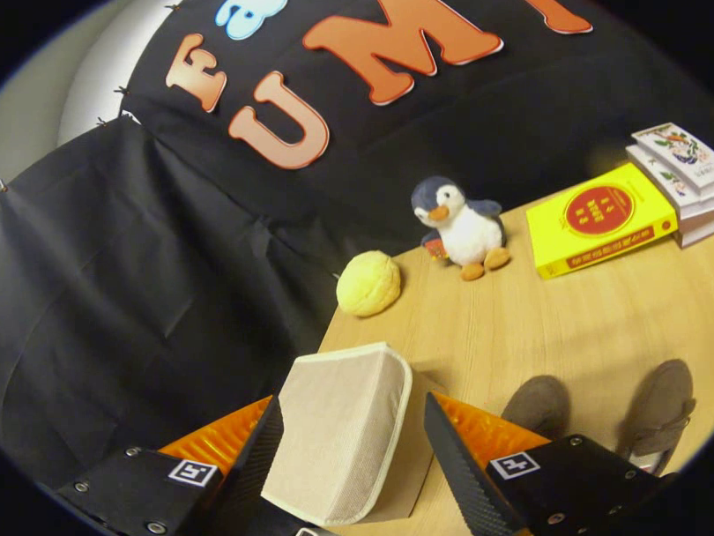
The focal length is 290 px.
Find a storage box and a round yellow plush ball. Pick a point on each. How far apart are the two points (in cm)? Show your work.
Storage box: pixel (343, 434), depth ~ 26.4 cm
Round yellow plush ball: pixel (368, 282), depth ~ 64.0 cm
Difference across the image ~ 18.7 cm
Depth difference = 64.0 - 26.4 = 37.6 cm
Straight-line distance = sqrt(difference across the image**2 + depth difference**2) = sqrt(18.7**2 + 37.6**2) = 42.0 cm
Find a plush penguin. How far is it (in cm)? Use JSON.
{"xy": [463, 224], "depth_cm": 51.0}
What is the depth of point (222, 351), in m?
0.90
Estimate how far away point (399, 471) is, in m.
0.25
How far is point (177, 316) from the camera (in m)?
0.82
